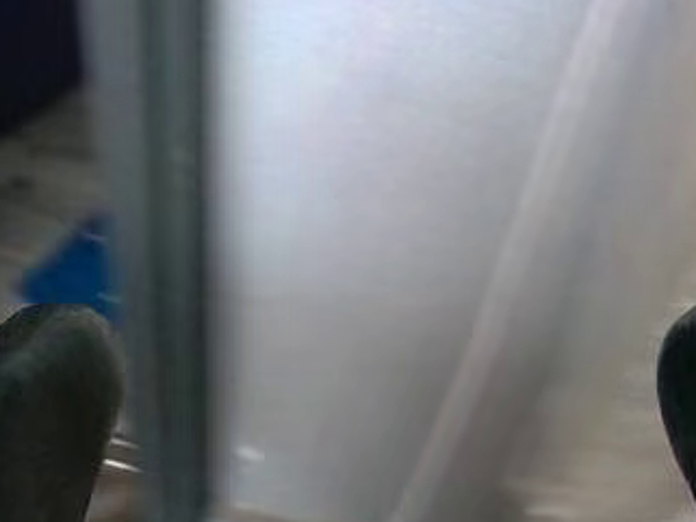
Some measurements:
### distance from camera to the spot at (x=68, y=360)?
8.7 cm, roughly.

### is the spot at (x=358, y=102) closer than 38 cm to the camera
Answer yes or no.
no

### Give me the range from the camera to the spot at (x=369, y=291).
Looks like 74.3 cm.

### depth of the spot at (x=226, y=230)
It's about 75.7 cm away.

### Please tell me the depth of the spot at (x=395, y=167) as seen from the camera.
I'd say 67.8 cm.

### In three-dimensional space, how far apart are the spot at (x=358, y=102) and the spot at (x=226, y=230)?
Just about 17.4 cm.

